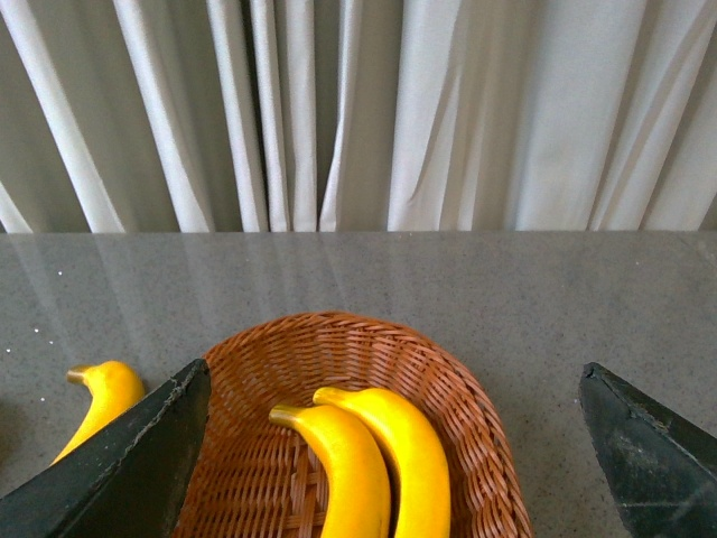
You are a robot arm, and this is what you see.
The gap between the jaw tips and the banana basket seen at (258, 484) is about 0.264 meters.
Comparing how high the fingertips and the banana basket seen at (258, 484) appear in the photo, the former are higher.
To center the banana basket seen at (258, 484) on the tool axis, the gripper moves 0.080 meters left and 0.220 meters down.
